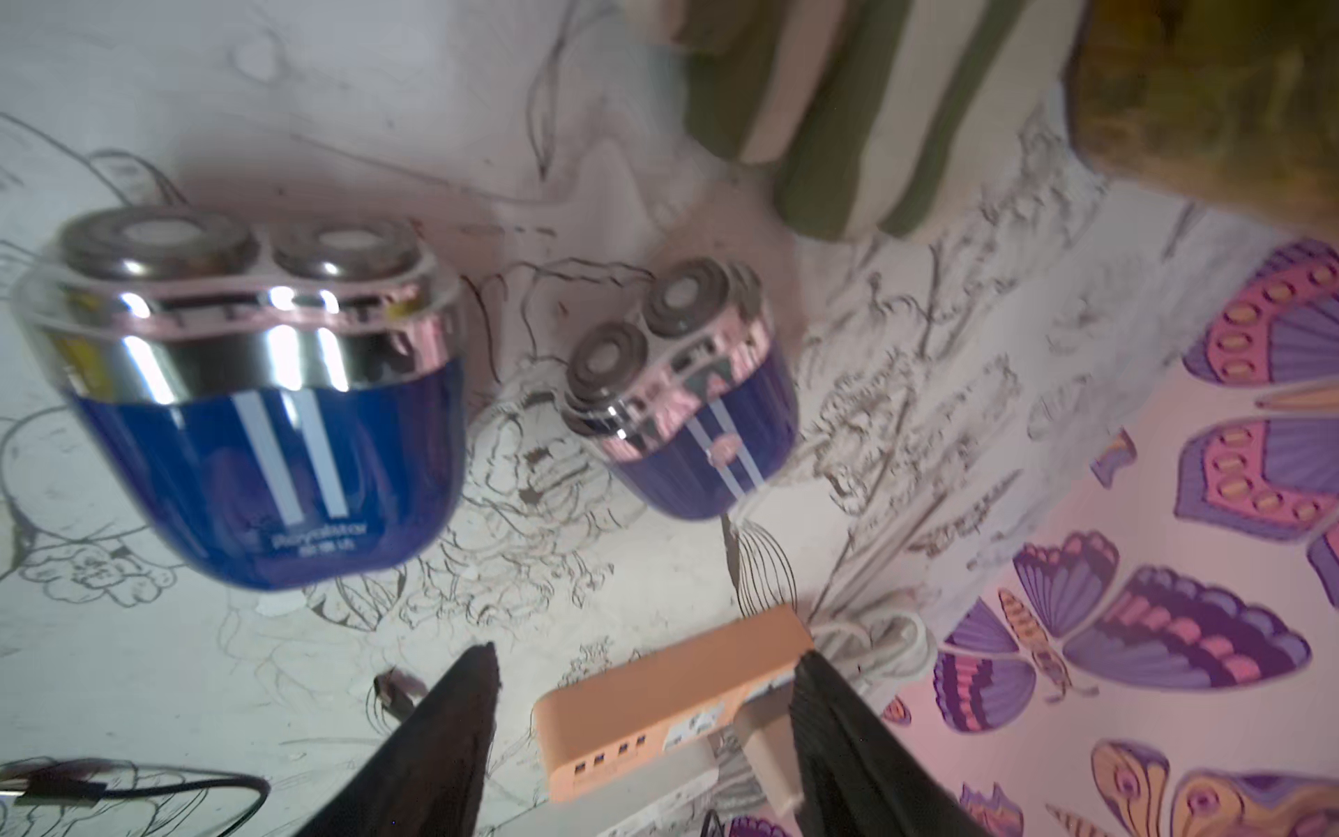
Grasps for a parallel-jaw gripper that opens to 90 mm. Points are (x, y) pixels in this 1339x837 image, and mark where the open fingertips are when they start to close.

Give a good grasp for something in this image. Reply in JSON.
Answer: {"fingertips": [[577, 466], [778, 302]]}

